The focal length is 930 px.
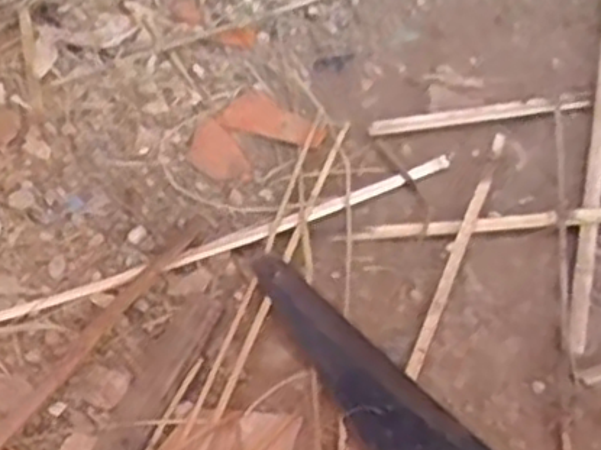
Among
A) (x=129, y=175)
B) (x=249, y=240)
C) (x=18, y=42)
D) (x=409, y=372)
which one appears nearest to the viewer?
(x=409, y=372)

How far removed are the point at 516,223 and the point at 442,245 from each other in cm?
9.3

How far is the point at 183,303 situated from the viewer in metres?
1.092

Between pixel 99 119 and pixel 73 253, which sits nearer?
pixel 73 253

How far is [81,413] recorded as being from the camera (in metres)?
0.994

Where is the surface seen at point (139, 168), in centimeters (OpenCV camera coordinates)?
(-21.8, -7.6, 127.0)

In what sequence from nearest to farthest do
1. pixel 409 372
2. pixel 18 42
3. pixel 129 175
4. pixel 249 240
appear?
pixel 409 372 → pixel 249 240 → pixel 129 175 → pixel 18 42

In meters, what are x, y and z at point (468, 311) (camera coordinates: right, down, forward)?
(0.190, 0.099, 1.051)

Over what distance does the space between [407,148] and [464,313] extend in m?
0.269

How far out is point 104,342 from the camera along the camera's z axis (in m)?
1.056

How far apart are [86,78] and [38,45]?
3.87 inches

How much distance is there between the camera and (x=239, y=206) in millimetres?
1203

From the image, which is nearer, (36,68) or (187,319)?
(187,319)

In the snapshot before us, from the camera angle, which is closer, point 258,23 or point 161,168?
point 161,168

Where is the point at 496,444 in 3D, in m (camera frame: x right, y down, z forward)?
(0.196, 0.221, 0.927)

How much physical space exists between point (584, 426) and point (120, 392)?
486 mm

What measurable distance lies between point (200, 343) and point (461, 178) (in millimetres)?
389

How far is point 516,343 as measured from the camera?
1.013 meters

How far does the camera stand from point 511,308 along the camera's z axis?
1.049m

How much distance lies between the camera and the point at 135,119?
4.310ft

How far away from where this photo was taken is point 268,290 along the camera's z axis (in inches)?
42.55

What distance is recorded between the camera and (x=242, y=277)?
3.677 ft

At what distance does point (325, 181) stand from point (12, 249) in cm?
40.3
